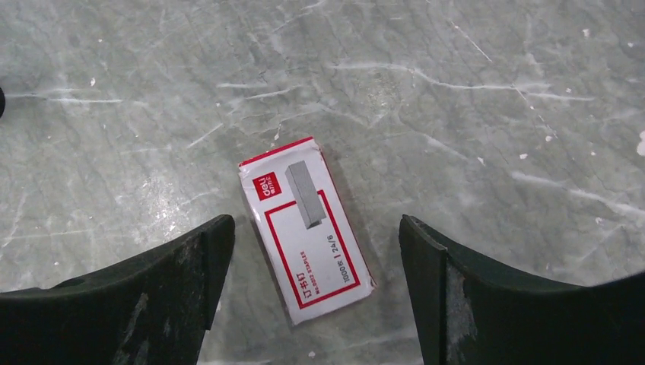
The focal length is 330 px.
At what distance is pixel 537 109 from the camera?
6.41 inches

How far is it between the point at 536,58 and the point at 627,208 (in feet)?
0.279

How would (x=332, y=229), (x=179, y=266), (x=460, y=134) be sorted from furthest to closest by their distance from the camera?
1. (x=460, y=134)
2. (x=332, y=229)
3. (x=179, y=266)

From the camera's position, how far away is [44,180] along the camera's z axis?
158 millimetres

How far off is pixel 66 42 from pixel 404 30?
0.172 m

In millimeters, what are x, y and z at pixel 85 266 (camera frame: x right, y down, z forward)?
(-114, 40, 153)

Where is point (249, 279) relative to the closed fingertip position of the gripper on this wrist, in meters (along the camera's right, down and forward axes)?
(-0.031, 0.027, 0.003)

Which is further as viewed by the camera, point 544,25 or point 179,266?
point 544,25

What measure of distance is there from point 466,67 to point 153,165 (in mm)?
162

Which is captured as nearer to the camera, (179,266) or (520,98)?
(179,266)

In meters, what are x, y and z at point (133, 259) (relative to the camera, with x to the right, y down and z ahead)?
(-0.056, 0.023, 0.094)

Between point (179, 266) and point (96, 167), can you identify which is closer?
point (179, 266)

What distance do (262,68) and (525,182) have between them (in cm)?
14.1

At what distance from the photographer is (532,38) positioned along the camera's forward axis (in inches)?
6.59

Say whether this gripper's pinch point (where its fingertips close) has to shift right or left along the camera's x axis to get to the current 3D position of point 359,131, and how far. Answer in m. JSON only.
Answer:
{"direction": "right", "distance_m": 0.021}

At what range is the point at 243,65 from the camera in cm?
16.5

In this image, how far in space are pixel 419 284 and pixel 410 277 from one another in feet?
0.037

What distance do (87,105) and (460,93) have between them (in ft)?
0.610

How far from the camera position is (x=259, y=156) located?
0.478 ft

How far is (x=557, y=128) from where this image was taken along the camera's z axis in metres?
0.162

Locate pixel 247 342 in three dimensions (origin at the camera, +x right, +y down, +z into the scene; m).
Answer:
(-0.037, 0.073, 0.149)

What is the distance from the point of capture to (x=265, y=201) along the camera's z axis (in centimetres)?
14.1

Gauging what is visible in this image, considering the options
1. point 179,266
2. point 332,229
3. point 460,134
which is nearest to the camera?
point 179,266

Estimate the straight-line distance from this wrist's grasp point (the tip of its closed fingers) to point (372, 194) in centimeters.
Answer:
3.0

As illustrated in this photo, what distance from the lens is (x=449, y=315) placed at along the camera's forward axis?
8.6cm

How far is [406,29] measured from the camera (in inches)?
6.61

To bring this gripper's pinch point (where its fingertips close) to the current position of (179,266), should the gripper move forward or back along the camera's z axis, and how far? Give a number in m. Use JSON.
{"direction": "back", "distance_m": 0.053}
